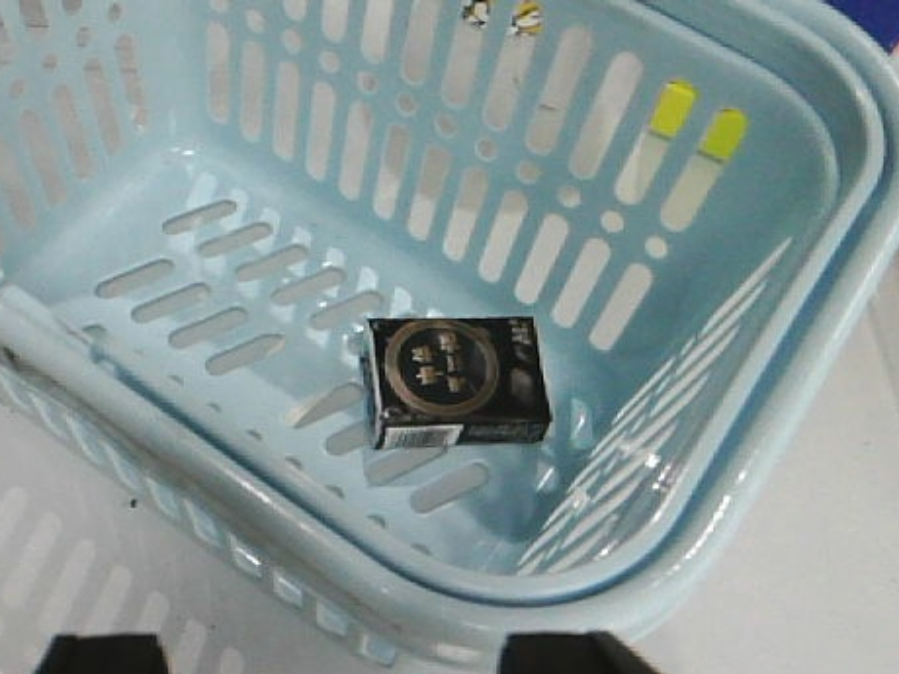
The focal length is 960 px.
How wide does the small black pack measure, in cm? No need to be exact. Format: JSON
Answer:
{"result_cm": 7}
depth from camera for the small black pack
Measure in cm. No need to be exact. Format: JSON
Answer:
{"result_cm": 40}
